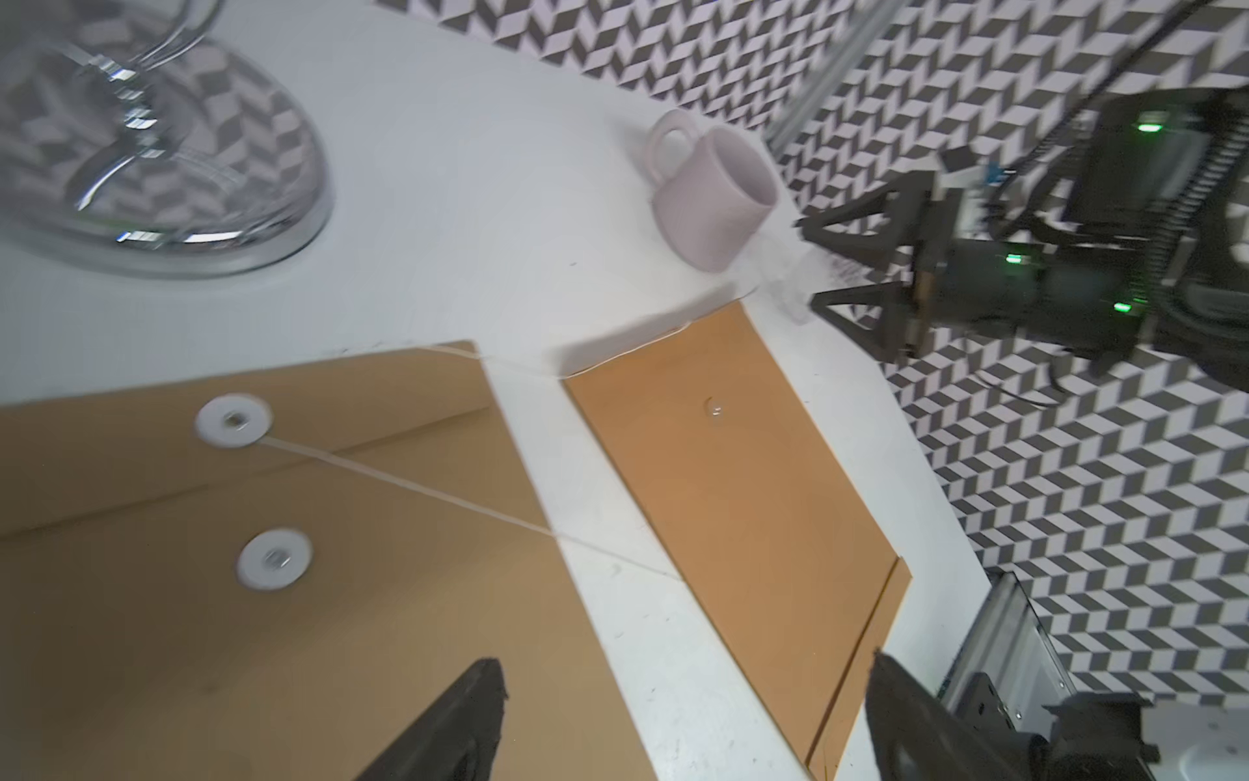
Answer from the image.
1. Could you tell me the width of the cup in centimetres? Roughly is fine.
Approximately 14 cm
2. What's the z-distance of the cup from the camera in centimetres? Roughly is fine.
Approximately 40 cm
